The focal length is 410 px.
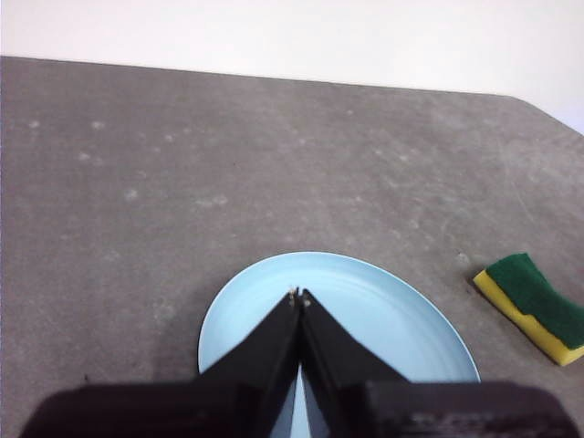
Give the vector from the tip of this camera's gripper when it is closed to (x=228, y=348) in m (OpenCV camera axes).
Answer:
(-0.050, 0.064, 0.161)

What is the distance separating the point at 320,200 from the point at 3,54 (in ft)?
1.617

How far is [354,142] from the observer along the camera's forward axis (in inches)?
24.71

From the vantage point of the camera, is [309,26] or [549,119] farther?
[549,119]

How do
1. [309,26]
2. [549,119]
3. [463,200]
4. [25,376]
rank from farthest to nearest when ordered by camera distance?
[549,119], [309,26], [463,200], [25,376]

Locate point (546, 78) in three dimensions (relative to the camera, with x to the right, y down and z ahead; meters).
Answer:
(0.637, -0.367, 1.075)

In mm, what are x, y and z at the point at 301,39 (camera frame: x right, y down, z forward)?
(4, -321, 740)

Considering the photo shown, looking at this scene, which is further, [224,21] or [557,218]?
[224,21]

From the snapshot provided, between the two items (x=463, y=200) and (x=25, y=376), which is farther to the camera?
(x=463, y=200)

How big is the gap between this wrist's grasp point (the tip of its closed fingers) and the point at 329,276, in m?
0.235

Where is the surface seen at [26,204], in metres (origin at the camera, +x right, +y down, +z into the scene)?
(-0.238, -0.013, 0.363)

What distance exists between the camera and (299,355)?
0.117 meters

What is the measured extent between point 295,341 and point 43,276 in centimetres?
27.4

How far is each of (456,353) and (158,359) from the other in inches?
8.67

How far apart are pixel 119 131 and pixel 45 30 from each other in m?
0.230

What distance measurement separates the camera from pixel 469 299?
0.409 metres

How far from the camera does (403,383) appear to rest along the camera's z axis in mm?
58

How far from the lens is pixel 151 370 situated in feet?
0.898

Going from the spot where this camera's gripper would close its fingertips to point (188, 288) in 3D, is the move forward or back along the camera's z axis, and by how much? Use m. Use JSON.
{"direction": "forward", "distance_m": 0.202}

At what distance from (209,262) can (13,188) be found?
0.191 metres

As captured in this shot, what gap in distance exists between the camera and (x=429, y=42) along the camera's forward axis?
0.855 meters

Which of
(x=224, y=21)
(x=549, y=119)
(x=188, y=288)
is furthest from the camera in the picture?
(x=549, y=119)

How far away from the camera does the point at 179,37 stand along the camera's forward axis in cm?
65.6

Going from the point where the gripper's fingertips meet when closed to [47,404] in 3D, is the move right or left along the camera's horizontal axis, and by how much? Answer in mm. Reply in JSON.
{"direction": "left", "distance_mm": 33}

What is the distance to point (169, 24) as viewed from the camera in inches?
25.12

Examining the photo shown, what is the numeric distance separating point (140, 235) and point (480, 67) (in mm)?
890

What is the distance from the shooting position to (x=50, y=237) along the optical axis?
1.119ft
